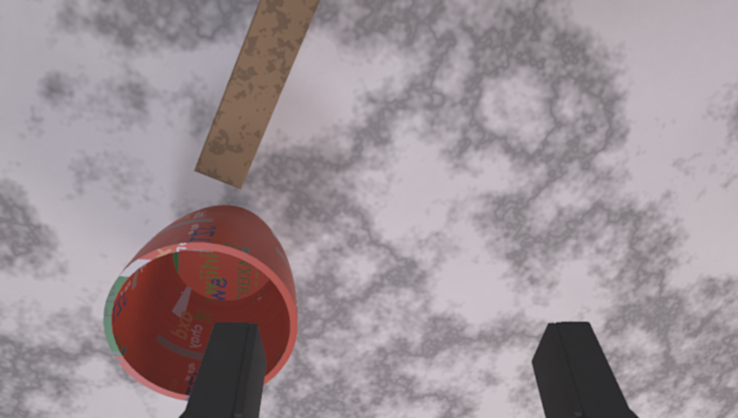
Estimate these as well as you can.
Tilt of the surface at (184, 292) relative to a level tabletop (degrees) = 73
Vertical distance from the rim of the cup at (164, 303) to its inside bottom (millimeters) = 50
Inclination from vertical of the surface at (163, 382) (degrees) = 2
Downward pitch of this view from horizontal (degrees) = 67
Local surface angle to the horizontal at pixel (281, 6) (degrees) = 0
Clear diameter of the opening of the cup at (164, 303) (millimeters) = 56
